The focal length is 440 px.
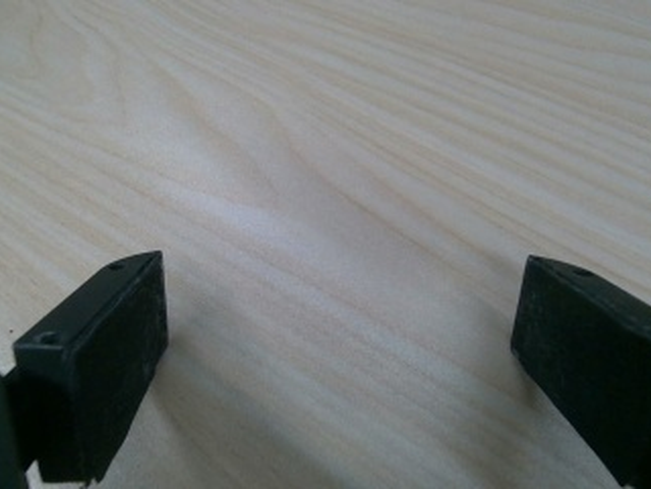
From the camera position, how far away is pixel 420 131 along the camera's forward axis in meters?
0.134

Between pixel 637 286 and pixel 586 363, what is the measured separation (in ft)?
0.166

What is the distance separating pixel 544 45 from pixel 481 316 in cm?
10.4

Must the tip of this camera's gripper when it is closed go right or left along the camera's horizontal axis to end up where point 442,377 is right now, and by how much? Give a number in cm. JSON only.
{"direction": "right", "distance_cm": 2.5}

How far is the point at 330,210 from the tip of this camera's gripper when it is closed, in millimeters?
19

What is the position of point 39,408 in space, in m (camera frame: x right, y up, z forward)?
(-0.038, -0.022, 0.056)

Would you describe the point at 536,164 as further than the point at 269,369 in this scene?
Yes

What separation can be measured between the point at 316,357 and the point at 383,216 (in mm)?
42

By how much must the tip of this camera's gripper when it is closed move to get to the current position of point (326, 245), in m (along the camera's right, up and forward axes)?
(-0.001, 0.008, 0.001)

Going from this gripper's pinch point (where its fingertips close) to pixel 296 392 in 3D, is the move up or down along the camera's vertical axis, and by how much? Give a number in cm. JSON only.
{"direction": "down", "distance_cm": 2.4}

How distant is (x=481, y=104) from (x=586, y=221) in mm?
47

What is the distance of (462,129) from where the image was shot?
0.135 meters

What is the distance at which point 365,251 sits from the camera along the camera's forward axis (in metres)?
0.113

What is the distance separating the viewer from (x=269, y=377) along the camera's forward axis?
0.318ft

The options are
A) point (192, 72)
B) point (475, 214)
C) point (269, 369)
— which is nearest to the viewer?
point (269, 369)

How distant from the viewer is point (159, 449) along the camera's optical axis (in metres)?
0.089

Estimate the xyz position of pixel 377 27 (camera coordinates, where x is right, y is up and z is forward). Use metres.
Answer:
(0.018, 0.076, 0.156)

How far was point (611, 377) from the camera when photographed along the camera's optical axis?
0.071 meters

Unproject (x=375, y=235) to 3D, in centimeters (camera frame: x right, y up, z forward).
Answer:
(1.3, 0.2, 11.6)

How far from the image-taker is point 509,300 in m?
0.109

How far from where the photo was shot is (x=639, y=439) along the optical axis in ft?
0.217

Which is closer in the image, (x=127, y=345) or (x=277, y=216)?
(x=127, y=345)

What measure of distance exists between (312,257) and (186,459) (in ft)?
0.175

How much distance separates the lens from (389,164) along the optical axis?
0.127m

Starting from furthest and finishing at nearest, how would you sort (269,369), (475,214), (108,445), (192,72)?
1. (192,72)
2. (475,214)
3. (269,369)
4. (108,445)

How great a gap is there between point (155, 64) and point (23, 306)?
8.7 centimetres

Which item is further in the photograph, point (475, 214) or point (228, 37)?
point (228, 37)
